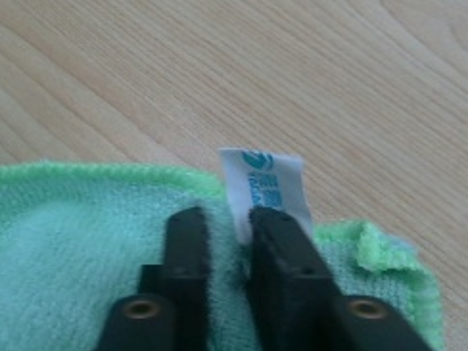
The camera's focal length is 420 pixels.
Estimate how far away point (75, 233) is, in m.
0.10
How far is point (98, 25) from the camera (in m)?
0.17
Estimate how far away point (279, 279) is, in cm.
7.5
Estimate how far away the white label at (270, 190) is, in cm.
9.8
